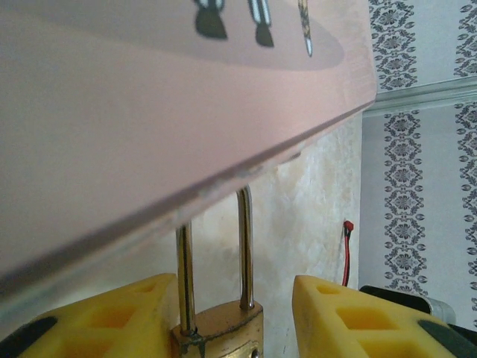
Could you tell me how far to the left or right the brass padlock is from the fingers, in cm?
0.2 centimeters to the left
Find the distance between the brass padlock and the camera. [cm]
7.9 centimeters
